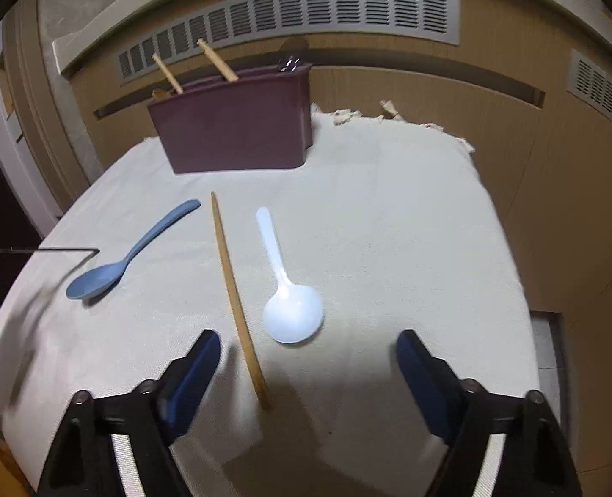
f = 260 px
Find the distance between the dark purple box at (233, 130) and the camera. Give it in centimetres. Round it. Say it as you would aloud.
Twenty-four centimetres.
Which of these is closer to the viewer: the white cloth at (394, 210) or the white spoon at (288, 299)?
The white spoon.
Which one is farther, camera-wise: the blue spoon at (127, 257) or the single wooden chopstick at (233, 286)?
The blue spoon.
How far into the scene is the surface at (201, 451), counting from the camera in centimetres? Round it. Say it as you would aloud.
Nine centimetres.
